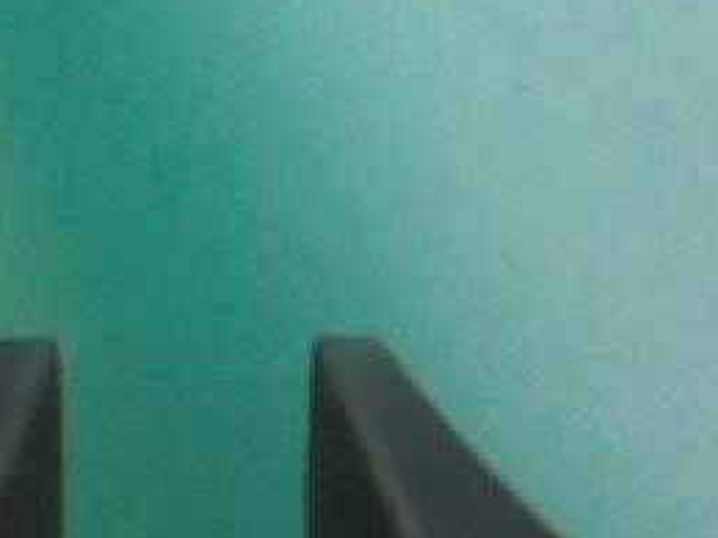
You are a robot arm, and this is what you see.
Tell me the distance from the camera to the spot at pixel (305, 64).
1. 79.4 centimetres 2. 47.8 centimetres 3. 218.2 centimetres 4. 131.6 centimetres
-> 2
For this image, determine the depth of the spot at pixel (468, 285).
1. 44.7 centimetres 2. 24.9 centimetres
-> 1
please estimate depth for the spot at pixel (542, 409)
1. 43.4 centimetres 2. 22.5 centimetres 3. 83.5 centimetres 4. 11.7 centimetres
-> 1
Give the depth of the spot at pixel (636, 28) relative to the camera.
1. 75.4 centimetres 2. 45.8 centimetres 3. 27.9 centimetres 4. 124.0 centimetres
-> 2
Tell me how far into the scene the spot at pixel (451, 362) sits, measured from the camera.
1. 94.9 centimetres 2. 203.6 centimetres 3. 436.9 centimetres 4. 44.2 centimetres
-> 4
